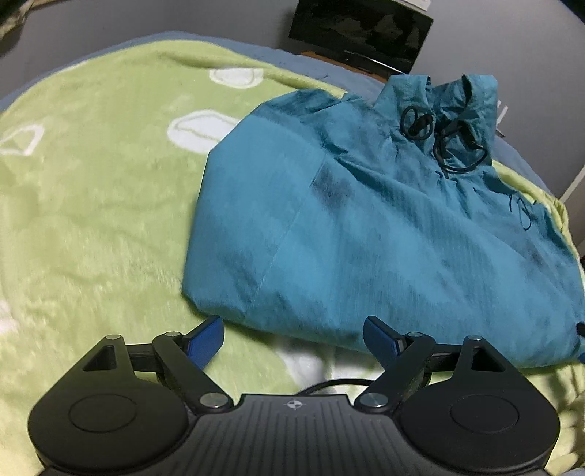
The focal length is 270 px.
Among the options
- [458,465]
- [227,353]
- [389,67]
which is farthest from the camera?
[389,67]

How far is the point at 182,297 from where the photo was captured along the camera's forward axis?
0.178 m

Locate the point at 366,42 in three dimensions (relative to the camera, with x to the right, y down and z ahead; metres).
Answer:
(0.505, -1.537, 1.443)

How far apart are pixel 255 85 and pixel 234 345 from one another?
48.6 centimetres

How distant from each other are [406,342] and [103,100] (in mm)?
475

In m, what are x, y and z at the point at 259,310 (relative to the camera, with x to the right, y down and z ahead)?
(-0.021, 0.031, 0.158)

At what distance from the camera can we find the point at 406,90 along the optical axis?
0.501 m

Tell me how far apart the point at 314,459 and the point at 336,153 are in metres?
0.302

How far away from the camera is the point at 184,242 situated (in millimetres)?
207

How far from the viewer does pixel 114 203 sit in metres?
0.205

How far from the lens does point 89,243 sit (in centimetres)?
17.2

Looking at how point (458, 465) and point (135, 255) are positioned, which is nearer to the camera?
point (458, 465)

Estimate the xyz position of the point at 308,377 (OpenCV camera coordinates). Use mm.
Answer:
(8, 78, 167)

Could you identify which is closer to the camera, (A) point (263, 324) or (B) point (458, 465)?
(B) point (458, 465)

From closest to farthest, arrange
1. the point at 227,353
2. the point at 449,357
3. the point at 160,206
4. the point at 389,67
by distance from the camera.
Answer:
the point at 449,357
the point at 227,353
the point at 160,206
the point at 389,67

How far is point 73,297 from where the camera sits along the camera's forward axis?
0.136 meters

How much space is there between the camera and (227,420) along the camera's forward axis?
0.175 feet

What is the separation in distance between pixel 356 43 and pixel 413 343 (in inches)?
83.59

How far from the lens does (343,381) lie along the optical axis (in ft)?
0.554

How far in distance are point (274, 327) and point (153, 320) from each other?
8.2 centimetres

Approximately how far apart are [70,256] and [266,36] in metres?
2.340

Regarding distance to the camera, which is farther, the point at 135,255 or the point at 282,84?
the point at 282,84

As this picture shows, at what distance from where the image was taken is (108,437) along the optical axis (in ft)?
0.128
